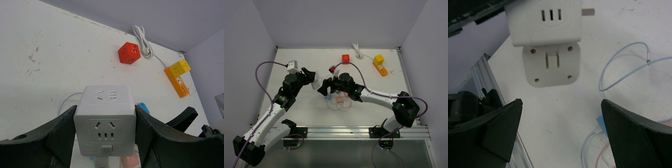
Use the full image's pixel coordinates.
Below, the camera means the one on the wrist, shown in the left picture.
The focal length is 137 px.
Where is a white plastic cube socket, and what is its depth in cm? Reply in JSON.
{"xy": [105, 101], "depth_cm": 13.5}
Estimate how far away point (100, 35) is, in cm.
54.0
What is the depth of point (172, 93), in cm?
62.8
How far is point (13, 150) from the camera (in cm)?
5.0
